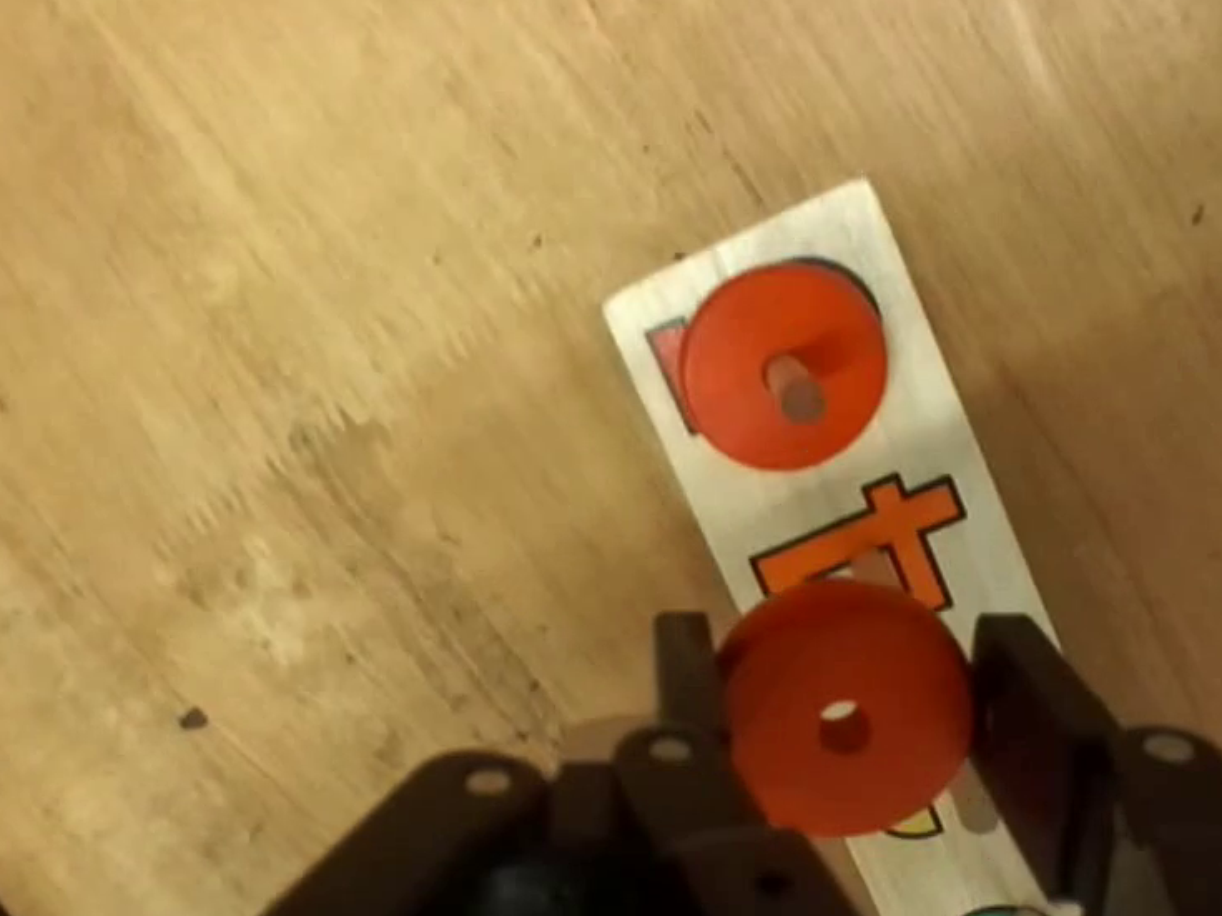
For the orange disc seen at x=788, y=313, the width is 39 millimetres.
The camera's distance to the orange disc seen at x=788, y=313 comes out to 228 millimetres.
